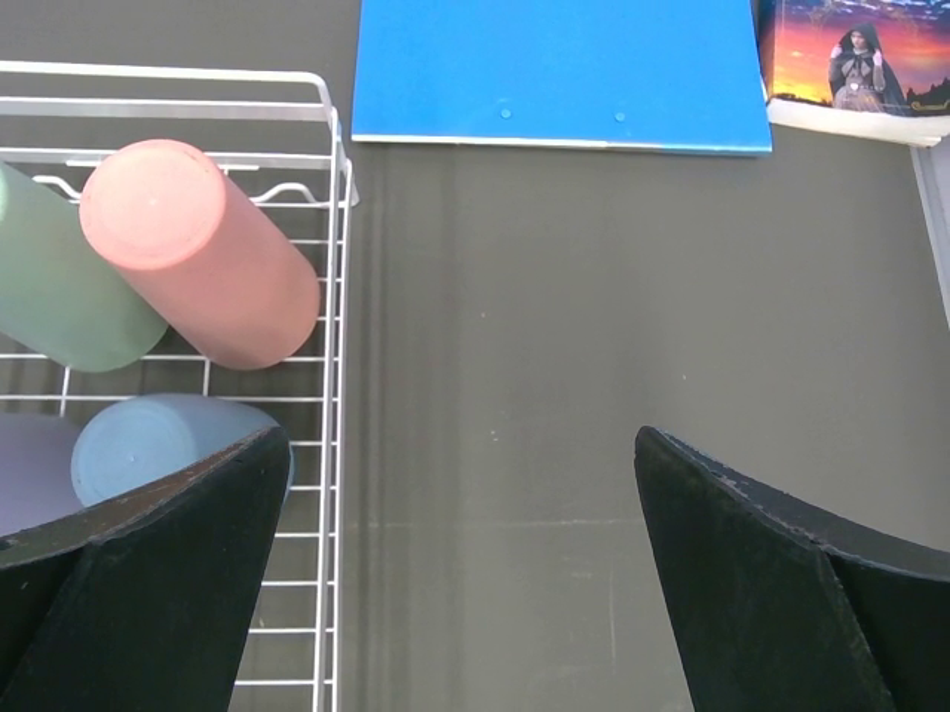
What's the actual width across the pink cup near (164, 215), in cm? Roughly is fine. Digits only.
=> 7
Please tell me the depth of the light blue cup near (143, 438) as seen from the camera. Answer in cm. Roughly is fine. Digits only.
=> 24
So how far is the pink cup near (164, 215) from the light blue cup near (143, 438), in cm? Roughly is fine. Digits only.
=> 9
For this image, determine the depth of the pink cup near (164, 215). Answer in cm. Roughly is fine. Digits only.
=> 24
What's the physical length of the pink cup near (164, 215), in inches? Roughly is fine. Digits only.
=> 6
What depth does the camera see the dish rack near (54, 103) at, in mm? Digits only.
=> 322
